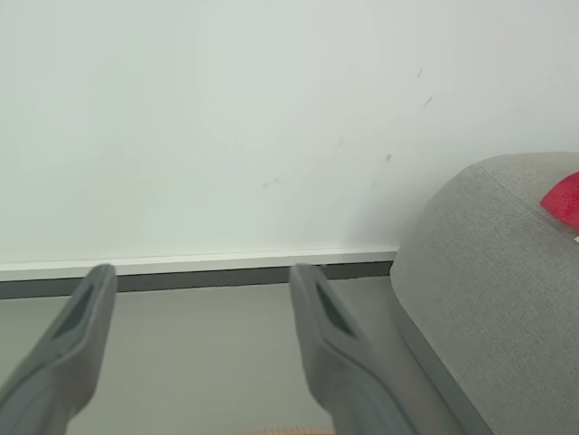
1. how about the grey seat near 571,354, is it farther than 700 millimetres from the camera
no
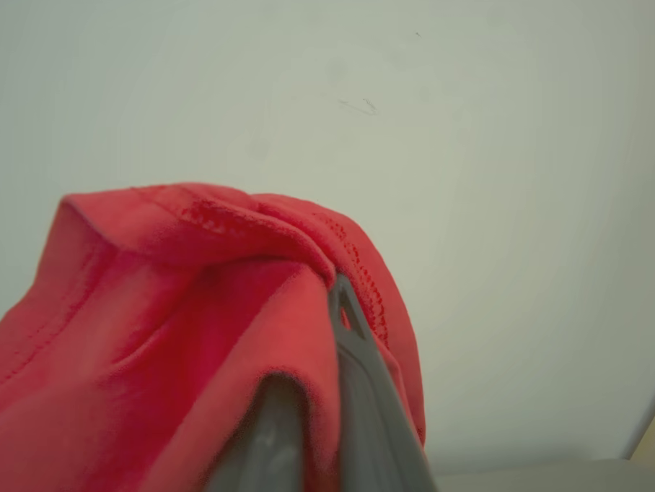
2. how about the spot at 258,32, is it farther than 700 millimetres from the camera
no
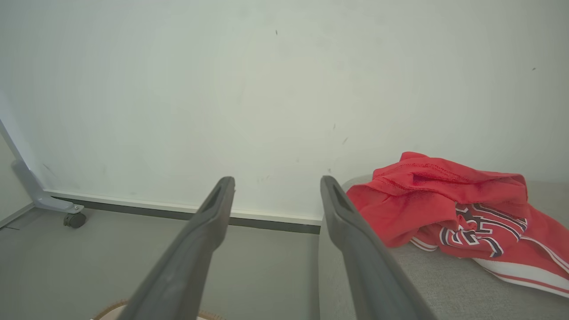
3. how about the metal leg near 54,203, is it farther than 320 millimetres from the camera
yes
